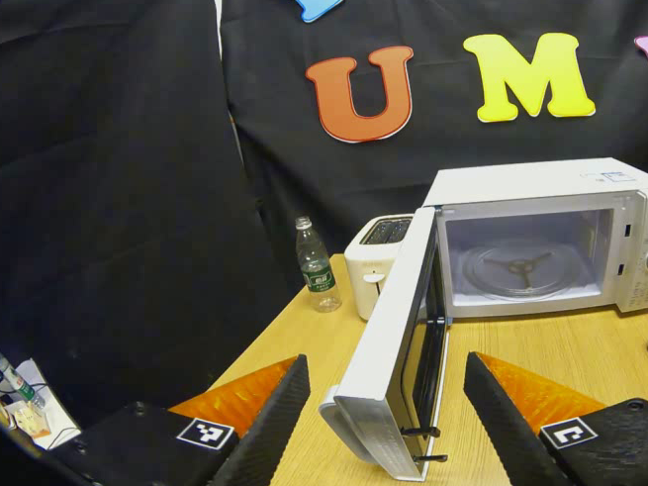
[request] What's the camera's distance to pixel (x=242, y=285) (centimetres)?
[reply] 95.5cm
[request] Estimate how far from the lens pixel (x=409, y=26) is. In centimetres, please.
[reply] 65.2cm
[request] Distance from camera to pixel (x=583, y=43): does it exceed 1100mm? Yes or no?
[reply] No
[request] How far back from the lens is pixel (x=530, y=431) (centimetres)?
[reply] 6.5cm
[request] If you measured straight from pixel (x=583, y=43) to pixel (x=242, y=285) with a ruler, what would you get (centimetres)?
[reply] 129.7cm
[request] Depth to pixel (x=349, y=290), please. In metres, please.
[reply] 0.709m
